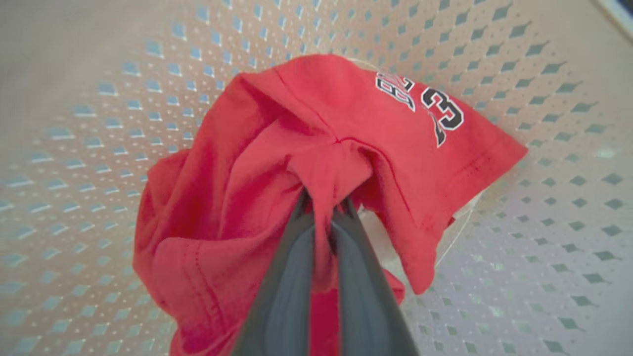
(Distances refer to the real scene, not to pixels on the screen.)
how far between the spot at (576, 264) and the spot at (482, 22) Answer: 5.2 inches.
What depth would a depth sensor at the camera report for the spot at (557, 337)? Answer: 4.0 inches.
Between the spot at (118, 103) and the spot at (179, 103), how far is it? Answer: 1.1 inches.
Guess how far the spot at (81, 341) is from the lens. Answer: 4.1 inches.
